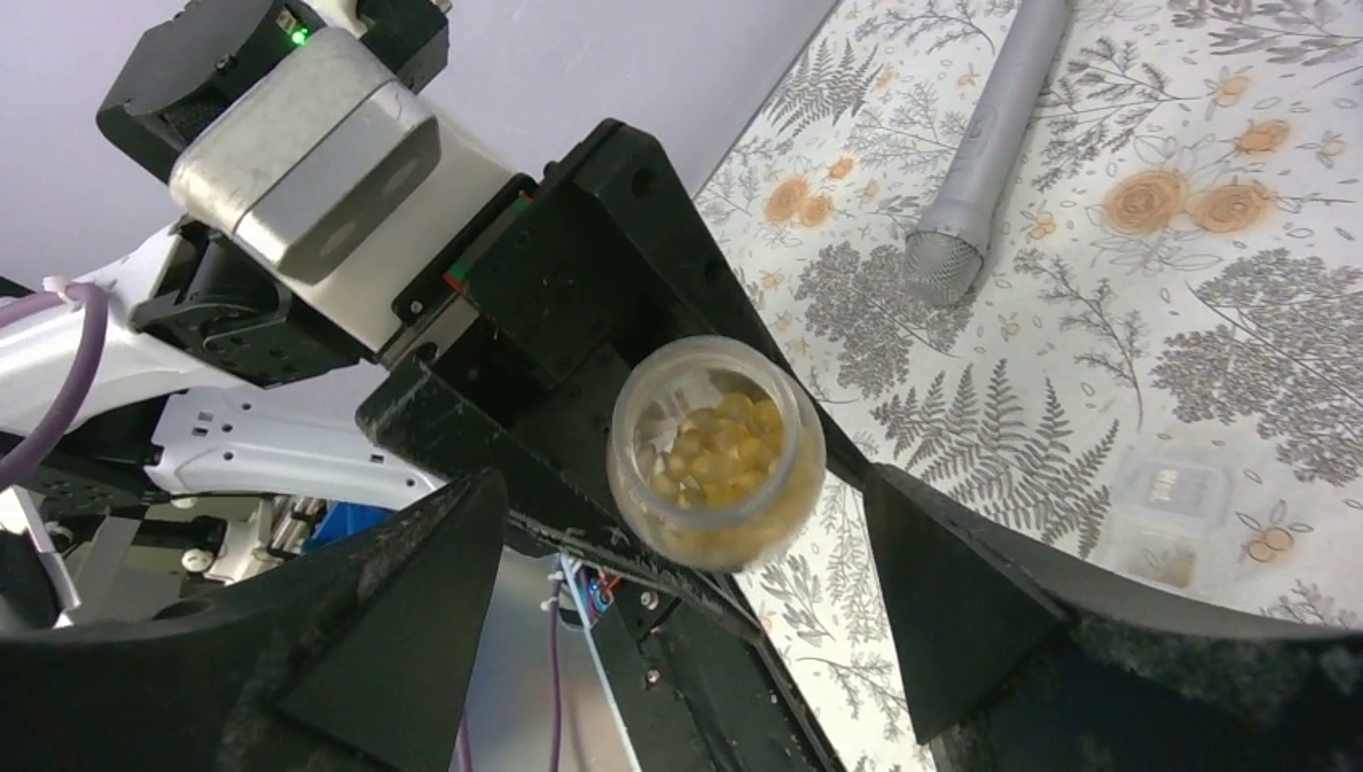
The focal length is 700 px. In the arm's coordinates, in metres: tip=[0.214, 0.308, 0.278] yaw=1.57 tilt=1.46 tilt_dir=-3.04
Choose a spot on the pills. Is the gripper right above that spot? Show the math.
Pills: pixel (719, 443)
Going straight down, the gripper lands at: (707, 488)
Gap right in the picture ≈ 0.004 m
Gap up in the picture ≈ 0.011 m
Picture right, in the arm's axes = (cos(yaw), sin(yaw)) = (cos(1.57), sin(1.57)) = (0.001, 1.000)
Picture up, in the arm's axes = (-sin(yaw), cos(yaw)) = (-1.000, 0.001)
Move = gap right × picture right + gap up × picture up = 0.004 × (0.001, 1.000) + 0.011 × (-1.000, 0.001) = (-0.011, 0.004) m
New position = tip + move = (0.214, 0.308) + (-0.011, 0.004) = (0.203, 0.312) m
Length of the move = √((-0.011)² + 0.004²) = 0.012 m
Lined up (within 0.02 m)? 0.012 < 0.02, so yes
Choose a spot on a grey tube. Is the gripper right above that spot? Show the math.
Grey tube: pixel (981, 145)
Going straight down, the gripper lands at: (707, 488)
Gap right in the picture ≈ 0.025 m
Gap up in the picture ≈ 0.286 m
Picture right, in the arm's axes = (cos(yaw), sin(yaw)) = (cos(1.57), sin(1.57)) = (0.001, 1.000)
Picture up, in the arm's axes = (-sin(yaw), cos(yaw)) = (-1.000, 0.001)
Move = gap right × picture right + gap up × picture up = 0.025 × (0.001, 1.000) + 0.286 × (-1.000, 0.001) = (-0.286, 0.025) m
New position = tip + move = (0.214, 0.308) + (-0.286, 0.025) = (-0.072, 0.333) m
Length of the move = √((-0.286)² + 0.025²) = 0.287 m
Lined up (within 0.02 m)? 0.287 ≥ 0.02, so no
